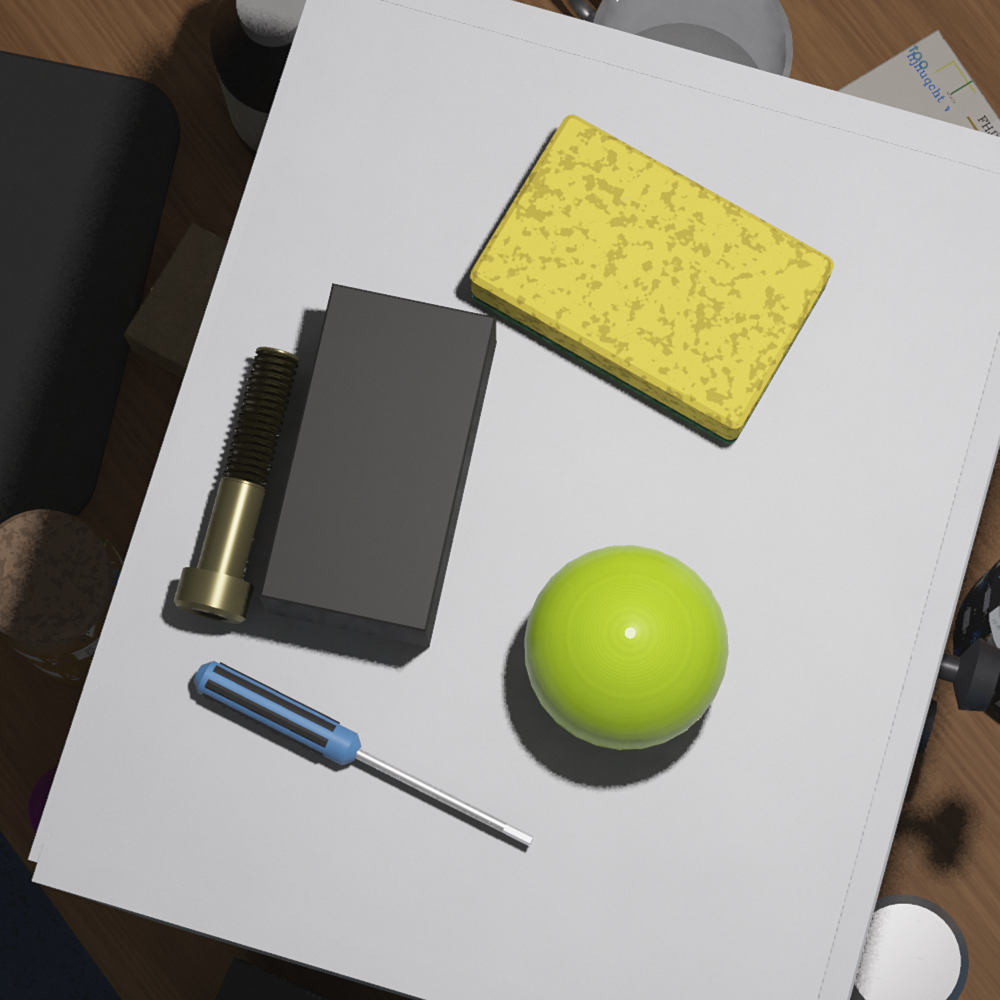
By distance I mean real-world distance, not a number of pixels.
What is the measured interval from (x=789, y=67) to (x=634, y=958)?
0.480m

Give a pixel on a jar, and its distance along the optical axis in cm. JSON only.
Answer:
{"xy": [55, 590], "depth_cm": 119.0}

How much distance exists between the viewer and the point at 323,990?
1.296 metres

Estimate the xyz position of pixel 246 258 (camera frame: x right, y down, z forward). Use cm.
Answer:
(-8.8, -8.4, 100.2)

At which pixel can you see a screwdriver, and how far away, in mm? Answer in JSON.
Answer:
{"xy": [317, 732], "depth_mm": 959}

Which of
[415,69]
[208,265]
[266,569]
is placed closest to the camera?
[266,569]

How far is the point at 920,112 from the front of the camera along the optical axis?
4.397 feet

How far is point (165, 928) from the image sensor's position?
1301 mm

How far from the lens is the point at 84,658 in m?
1.235

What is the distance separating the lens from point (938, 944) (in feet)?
3.825

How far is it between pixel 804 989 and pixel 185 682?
23.1 centimetres

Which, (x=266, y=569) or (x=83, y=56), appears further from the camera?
(x=83, y=56)

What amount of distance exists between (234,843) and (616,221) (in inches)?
9.65

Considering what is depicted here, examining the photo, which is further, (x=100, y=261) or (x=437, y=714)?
(x=100, y=261)

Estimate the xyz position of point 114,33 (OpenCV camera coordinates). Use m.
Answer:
(-0.184, -0.223, 1.379)

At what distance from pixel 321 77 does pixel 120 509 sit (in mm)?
374

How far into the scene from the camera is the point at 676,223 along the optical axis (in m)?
0.975

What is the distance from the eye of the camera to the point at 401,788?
96.8 centimetres

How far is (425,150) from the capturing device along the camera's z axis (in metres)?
1.009
